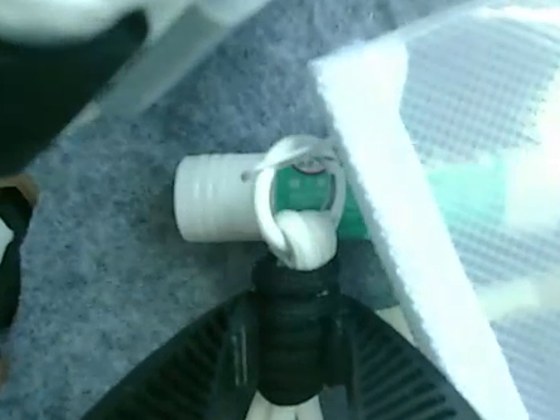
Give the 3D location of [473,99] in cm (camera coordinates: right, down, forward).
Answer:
(4.4, -2.5, 12.7)

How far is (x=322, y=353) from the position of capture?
0.117 m

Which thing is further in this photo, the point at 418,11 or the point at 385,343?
the point at 418,11

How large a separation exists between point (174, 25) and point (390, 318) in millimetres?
92

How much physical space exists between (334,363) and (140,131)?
0.237 ft

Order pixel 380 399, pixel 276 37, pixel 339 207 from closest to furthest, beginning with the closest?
1. pixel 380 399
2. pixel 339 207
3. pixel 276 37

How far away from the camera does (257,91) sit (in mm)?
136

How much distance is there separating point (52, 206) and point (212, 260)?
0.042 meters

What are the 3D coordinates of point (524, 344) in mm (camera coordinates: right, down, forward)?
(57, 32, 130)

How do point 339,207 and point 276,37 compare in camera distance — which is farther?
point 276,37

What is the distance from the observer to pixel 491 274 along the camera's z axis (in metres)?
0.128

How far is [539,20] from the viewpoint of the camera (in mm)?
123

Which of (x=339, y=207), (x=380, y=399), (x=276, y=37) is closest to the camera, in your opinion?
(x=380, y=399)

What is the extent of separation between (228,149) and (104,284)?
0.046 meters

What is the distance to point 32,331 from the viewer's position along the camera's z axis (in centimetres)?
15.0

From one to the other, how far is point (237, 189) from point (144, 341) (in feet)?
0.165

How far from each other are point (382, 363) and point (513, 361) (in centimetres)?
4.9

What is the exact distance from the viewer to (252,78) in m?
0.136

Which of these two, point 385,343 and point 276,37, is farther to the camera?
point 276,37

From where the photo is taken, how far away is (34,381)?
0.151 m

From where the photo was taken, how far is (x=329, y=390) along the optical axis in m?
0.133

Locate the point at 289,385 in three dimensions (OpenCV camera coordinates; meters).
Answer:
(0.002, 0.036, 0.117)

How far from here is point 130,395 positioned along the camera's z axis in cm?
9.2
